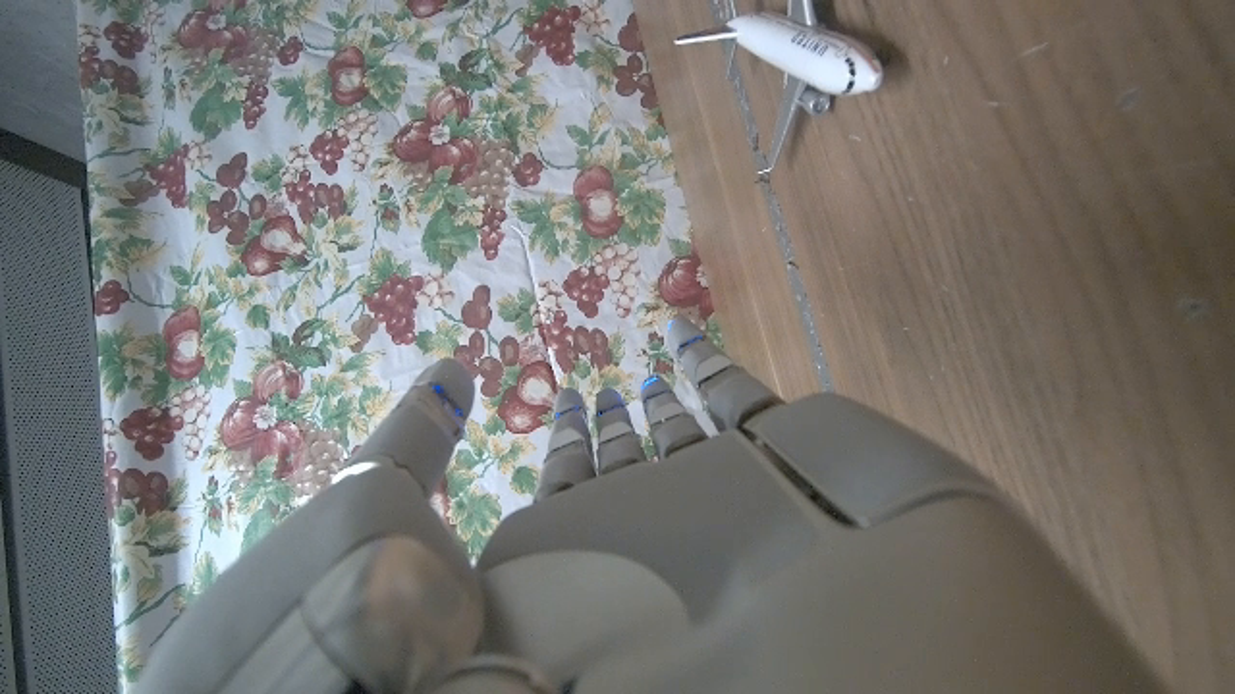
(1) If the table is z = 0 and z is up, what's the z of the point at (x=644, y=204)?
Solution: Its height is 5.4 cm.
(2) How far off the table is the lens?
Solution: It's 12.1 cm up.
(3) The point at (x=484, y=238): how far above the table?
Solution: Its height is 27.1 cm.
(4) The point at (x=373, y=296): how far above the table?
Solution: Its height is 43.3 cm.
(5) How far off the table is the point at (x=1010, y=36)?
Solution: Its height is 0.0 cm.
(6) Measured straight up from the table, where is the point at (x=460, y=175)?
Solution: Its height is 28.8 cm.
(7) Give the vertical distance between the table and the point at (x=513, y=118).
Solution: Its height is 19.9 cm.
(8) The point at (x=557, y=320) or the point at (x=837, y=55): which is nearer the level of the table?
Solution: It's the point at (x=837, y=55).
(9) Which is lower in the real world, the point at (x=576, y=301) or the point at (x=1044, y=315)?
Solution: The point at (x=1044, y=315) is lower.
